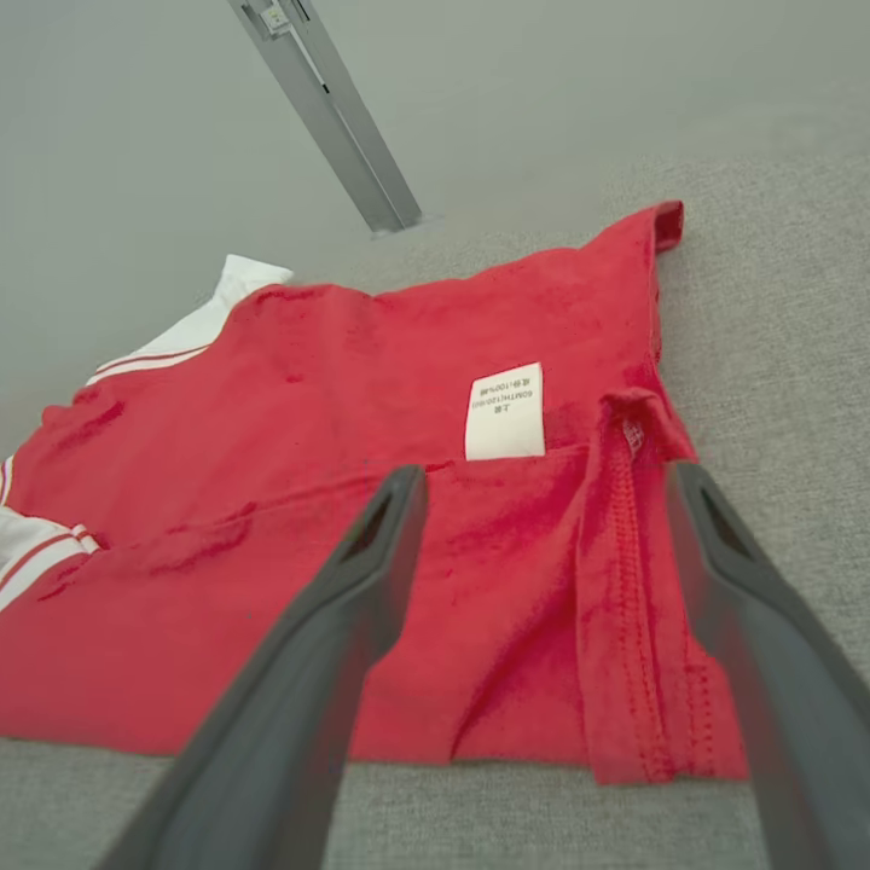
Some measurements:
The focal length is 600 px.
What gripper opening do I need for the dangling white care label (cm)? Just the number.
2.5
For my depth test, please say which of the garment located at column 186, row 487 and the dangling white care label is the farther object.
garment
